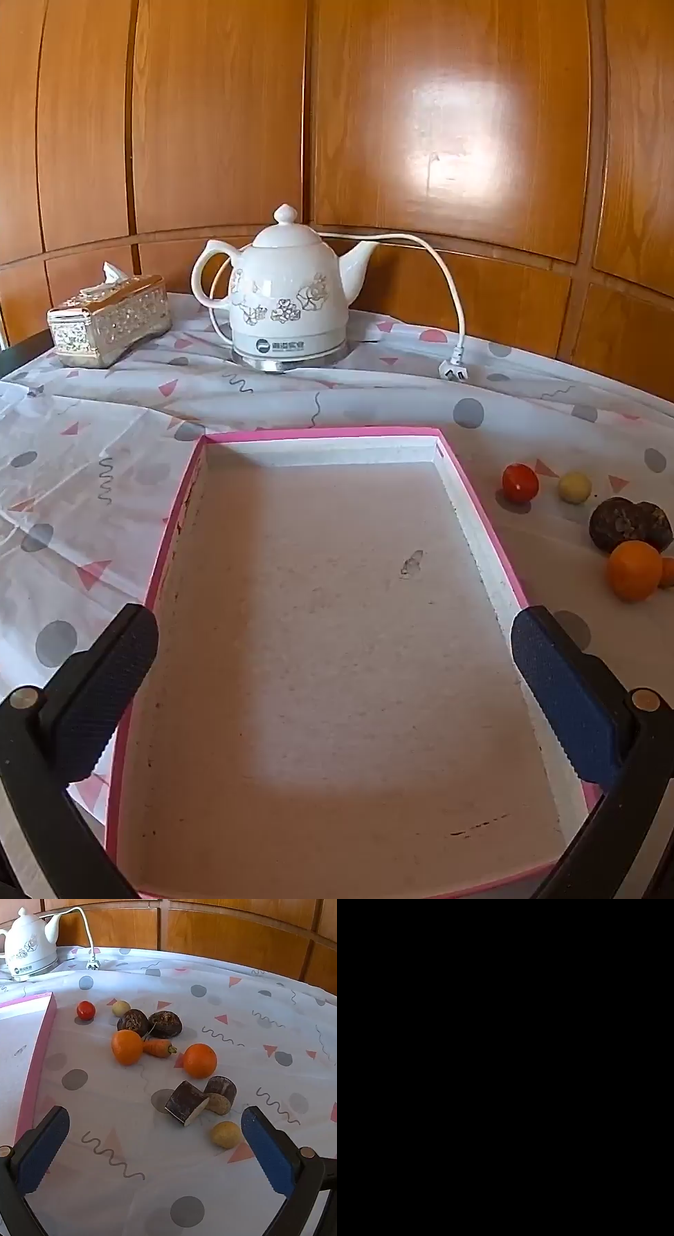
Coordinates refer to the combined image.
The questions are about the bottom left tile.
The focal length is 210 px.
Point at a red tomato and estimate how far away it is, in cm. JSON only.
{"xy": [85, 1010], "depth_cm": 29.8}
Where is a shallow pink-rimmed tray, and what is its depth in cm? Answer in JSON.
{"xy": [47, 1026], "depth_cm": 26.9}
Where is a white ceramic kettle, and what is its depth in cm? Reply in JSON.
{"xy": [30, 947], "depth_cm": 41.4}
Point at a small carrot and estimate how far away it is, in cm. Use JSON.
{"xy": [159, 1047], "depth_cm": 24.8}
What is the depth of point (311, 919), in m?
0.326
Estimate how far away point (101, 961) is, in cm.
51.2
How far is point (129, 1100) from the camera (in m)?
0.207
